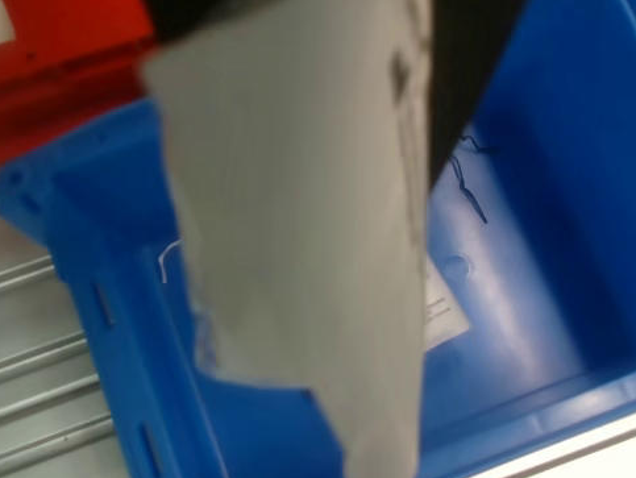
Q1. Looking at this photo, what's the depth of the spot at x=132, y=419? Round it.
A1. 29 centimetres

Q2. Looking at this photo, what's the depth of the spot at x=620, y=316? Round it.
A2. 36 centimetres

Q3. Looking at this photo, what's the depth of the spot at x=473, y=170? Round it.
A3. 38 centimetres

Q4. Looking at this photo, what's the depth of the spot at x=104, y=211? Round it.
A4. 31 centimetres

